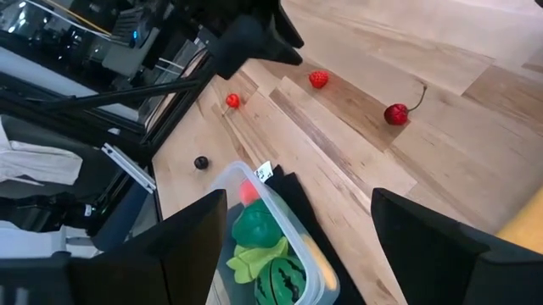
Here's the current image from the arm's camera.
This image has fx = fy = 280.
For someone standing across from the camera and looking straight back at it, is the stem seen at 425,87 to the right or left of the red berry seen at 319,77? left
Would nudging the red berry seen at 319,77 a little to the right in the camera's view make the gap between the red berry seen at 319,77 and the gripper smaller or larger? larger
With col = int(2 * x / width), which index would the stem seen at 425,87 get, column 0 or column 1? column 1
